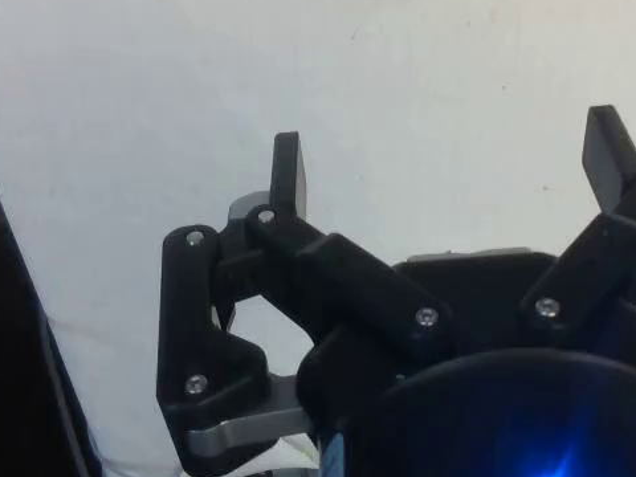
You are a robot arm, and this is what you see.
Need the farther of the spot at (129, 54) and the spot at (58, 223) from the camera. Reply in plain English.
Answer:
That's the spot at (58, 223).
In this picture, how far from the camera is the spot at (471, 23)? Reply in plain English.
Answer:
It's roughly 58.4 centimeters from the lens.
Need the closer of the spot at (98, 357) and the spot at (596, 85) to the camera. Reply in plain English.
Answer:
The nearer one is the spot at (596, 85).
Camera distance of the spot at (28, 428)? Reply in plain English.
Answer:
The depth is 142.9 centimeters.
